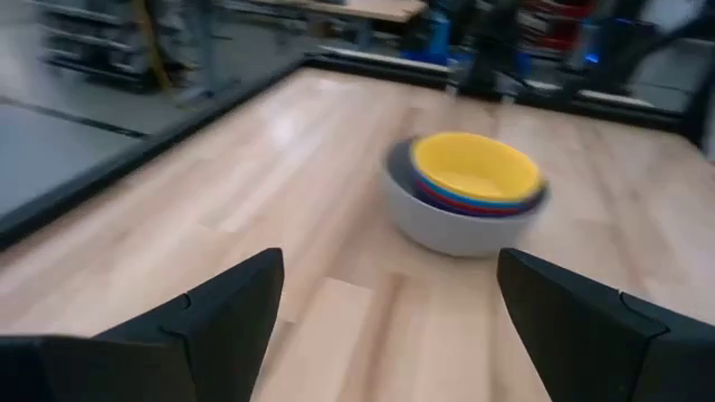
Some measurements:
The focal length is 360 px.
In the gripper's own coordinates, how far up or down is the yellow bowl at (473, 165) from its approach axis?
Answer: Down 3.8 centimetres.
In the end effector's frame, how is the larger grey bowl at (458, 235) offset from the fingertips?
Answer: Right 7.3 centimetres, down 7.5 centimetres, forward 18.6 centimetres.
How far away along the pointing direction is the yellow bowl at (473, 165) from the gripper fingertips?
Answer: 28.1 centimetres.
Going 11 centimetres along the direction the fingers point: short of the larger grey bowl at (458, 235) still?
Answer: Yes.
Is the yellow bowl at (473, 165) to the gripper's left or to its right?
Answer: Right.
